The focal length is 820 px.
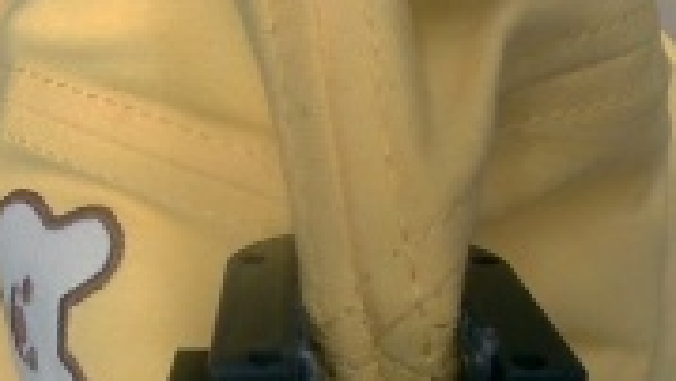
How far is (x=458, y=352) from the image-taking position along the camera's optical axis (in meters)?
0.089

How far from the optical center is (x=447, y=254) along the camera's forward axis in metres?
0.089

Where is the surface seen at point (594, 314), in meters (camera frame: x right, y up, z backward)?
(0.046, -0.023, -0.149)

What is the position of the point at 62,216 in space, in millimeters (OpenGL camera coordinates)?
(-43, -4, -124)

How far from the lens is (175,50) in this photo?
11.8 centimetres

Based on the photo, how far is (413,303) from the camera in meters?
0.087

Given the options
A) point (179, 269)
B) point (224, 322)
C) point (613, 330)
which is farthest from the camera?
point (613, 330)

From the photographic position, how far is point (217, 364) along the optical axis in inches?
2.99

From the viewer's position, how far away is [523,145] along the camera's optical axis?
129 mm

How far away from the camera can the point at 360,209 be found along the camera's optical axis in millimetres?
86

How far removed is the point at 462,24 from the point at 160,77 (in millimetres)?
44

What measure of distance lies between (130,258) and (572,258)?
7.5 centimetres

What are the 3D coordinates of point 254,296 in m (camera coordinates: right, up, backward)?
(-0.009, -0.012, -0.090)

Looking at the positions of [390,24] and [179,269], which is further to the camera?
[179,269]

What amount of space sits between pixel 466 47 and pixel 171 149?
0.044 m

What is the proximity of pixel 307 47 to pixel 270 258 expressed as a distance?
0.029m

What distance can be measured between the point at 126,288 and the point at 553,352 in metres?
0.064

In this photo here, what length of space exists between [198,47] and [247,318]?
0.047 metres

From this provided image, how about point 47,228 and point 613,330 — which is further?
point 613,330

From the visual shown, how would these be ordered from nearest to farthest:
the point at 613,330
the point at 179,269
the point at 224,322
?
the point at 224,322
the point at 179,269
the point at 613,330

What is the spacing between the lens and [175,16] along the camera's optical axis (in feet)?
0.386

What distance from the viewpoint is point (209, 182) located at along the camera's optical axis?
11.7 cm

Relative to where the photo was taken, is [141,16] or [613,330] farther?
[613,330]
